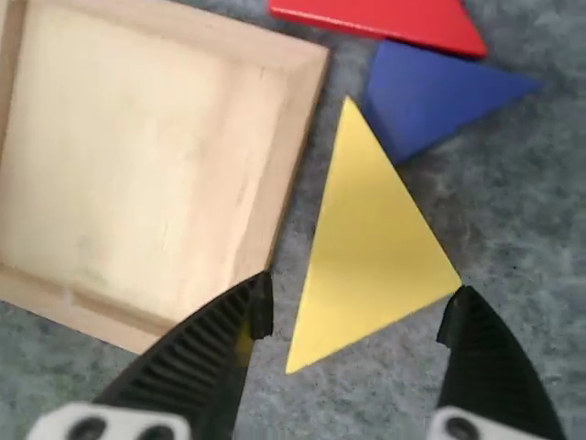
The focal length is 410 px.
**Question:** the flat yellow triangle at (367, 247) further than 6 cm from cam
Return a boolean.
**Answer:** True

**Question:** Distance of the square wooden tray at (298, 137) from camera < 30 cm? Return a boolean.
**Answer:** True

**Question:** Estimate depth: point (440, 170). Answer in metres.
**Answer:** 0.140 m

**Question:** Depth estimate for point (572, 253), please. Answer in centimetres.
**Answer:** 13.5 cm

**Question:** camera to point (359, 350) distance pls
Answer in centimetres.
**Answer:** 15.4 cm

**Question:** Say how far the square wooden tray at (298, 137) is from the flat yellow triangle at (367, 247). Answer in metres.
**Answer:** 0.044 m

